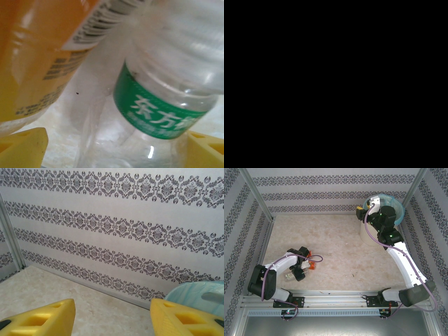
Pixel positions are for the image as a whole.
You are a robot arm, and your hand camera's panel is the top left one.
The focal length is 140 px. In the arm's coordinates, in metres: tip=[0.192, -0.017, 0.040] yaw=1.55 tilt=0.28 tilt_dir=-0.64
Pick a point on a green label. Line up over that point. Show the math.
Green label: pixel (157, 112)
Going straight down, the gripper lands at: (116, 103)
Error right in the image ≈ 0.024 m
Error up in the image ≈ 0.027 m, ignoring height (the point only appears below the landing spot because of the viewpoint)
Image right, in the arm's axes = (cos(yaw), sin(yaw)) = (cos(1.55), sin(1.55)) = (0.021, 1.000)
Image up, in the arm's axes = (-sin(yaw), cos(yaw)) = (-1.000, 0.021)
Move = error right · image right + error up · image up = 0.024 · (0.021, 1.000) + 0.027 · (-1.000, 0.021) = (-0.026, 0.025) m
New position = tip + move = (0.192, -0.017) + (-0.026, 0.025) = (0.166, 0.008) m
Distance to move = √((-0.026)² + 0.025²) = 0.036 m
Lined up already (within 0.02 m)? 0.036 ≥ 0.02, so no
